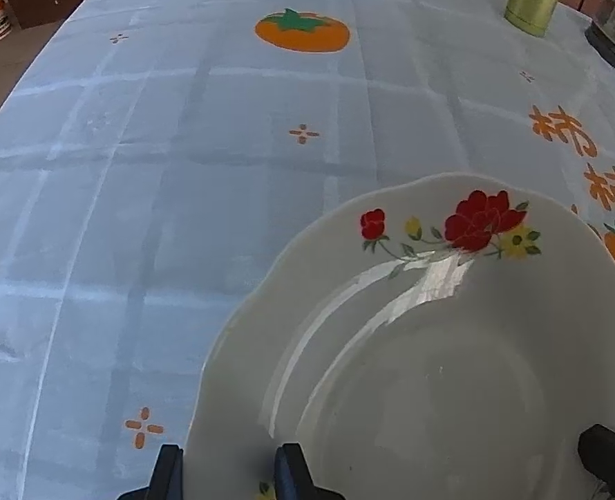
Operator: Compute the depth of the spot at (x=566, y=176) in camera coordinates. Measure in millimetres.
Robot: 312
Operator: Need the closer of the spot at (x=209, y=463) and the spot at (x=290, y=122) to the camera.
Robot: spot at (x=209, y=463)
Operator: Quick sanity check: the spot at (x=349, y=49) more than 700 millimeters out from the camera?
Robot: No.
